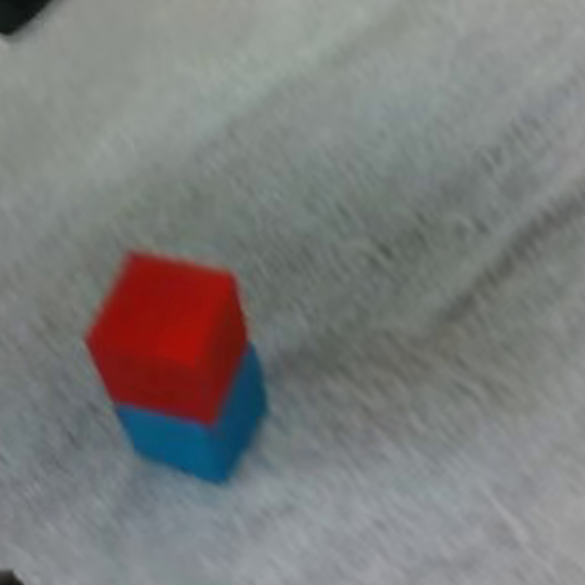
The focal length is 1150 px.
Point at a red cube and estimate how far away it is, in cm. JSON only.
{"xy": [167, 339], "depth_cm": 37.9}
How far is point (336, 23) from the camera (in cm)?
59.2
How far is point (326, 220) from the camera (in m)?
0.509
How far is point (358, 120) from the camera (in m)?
0.547
